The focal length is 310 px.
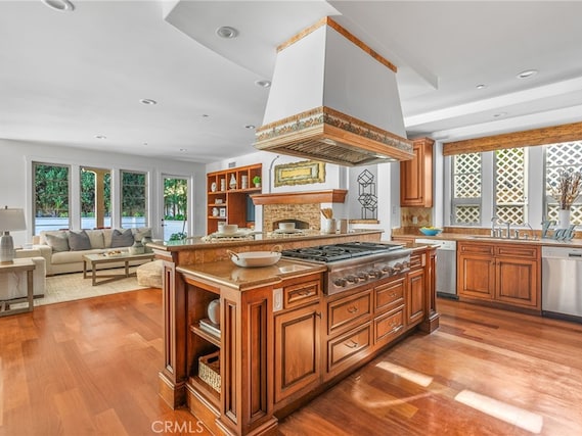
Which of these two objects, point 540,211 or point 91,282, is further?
point 91,282

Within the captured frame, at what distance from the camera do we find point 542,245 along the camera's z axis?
348 centimetres

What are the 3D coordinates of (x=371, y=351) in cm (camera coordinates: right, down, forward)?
(62, 103, 237)

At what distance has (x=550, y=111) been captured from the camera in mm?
3738

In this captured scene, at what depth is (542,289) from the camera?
3.49 metres

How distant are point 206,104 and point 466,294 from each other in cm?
424

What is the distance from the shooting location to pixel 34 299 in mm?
4150

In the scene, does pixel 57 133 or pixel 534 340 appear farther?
pixel 57 133

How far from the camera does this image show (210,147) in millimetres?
6858

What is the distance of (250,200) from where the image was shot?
8.08 meters

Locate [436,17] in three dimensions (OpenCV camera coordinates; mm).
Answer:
(1017, -1403, 2156)

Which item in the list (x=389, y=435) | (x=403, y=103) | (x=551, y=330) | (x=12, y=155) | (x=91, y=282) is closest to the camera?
(x=389, y=435)

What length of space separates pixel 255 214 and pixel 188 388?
560 centimetres

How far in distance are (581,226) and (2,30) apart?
20.4 feet

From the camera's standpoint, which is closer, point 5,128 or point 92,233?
point 5,128

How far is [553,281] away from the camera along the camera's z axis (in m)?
3.43

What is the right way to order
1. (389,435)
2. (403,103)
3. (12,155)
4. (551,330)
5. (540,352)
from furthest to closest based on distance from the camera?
(12,155)
(403,103)
(551,330)
(540,352)
(389,435)

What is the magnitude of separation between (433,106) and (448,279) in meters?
2.31

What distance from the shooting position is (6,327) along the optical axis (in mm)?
3217

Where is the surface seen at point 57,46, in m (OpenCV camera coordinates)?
(-1.95, -1.43, 2.61)

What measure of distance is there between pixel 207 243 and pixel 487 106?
366 centimetres

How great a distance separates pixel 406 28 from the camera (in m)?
2.29

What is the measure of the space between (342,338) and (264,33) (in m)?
2.26
